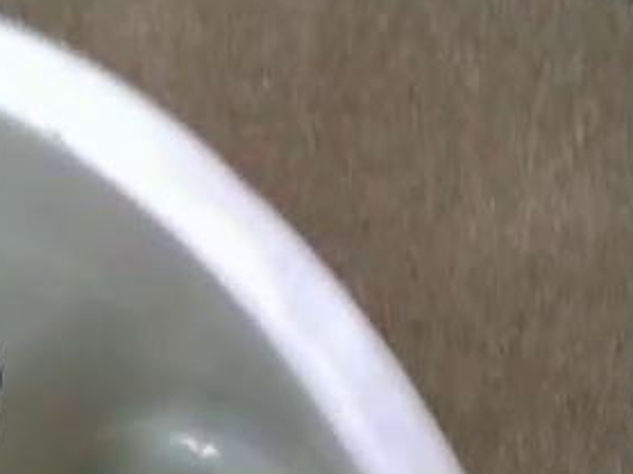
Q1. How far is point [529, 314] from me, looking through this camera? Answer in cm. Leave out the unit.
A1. 36.3

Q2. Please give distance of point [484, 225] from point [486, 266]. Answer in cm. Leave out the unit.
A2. 1.5

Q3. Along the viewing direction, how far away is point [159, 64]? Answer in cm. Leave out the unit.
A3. 40.4

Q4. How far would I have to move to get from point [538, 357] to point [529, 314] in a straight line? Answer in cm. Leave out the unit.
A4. 1.6

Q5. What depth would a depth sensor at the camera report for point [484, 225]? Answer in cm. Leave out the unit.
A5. 37.3

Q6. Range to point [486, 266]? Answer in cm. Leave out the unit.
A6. 36.9

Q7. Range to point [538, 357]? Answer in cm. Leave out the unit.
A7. 35.9

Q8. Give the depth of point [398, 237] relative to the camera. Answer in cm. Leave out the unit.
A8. 37.6

